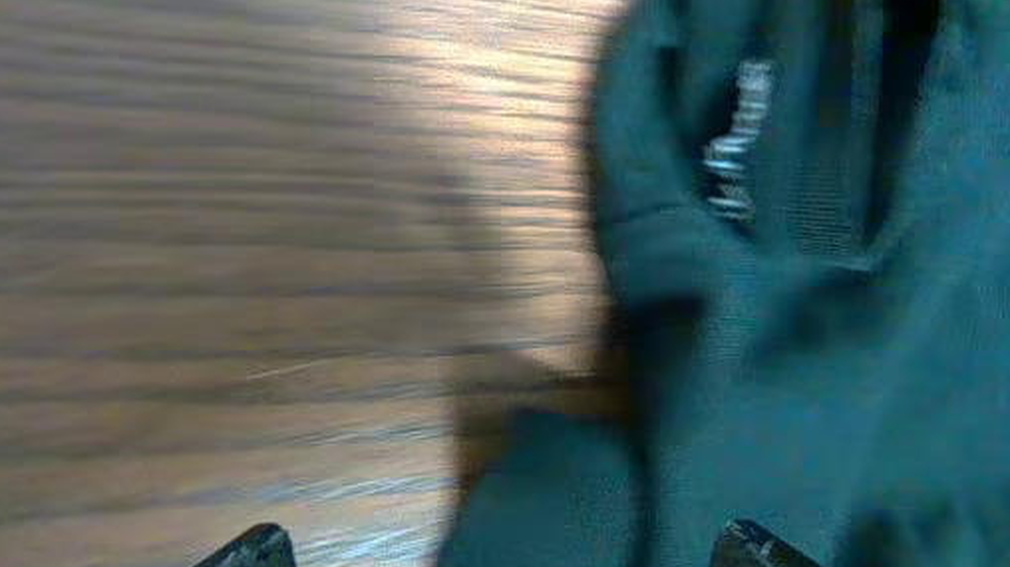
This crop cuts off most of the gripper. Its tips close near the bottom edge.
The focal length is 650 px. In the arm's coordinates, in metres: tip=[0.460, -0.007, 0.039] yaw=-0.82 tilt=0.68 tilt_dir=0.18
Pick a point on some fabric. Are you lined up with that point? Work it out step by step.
Fabric: pixel (879, 317)
Going straight down, the gripper lands at: (410, 503)
Gap right in the image ≈ 0.138 m
Gap up in the image ≈ 0.047 m
Image right, in the arm's axes = (cos(yaw), sin(yaw)) = (cos(-0.82), sin(-0.82)) = (0.682, -0.731)
Image up, in the arm's axes = (-sin(yaw), cos(yaw)) = (0.731, 0.682)
Move = gap right × image right + gap up × image up = 0.138 × (0.682, -0.731) + 0.047 × (0.731, 0.682) = (0.128, -0.069) m
Target = tip + move = (0.460, -0.007) + (0.128, -0.069) = (0.588, -0.076) m
Length of the move = √(0.128² + (-0.069)²) = 0.145 m
Lined up (within 0.02 m)? 0.145 ≥ 0.02, so no
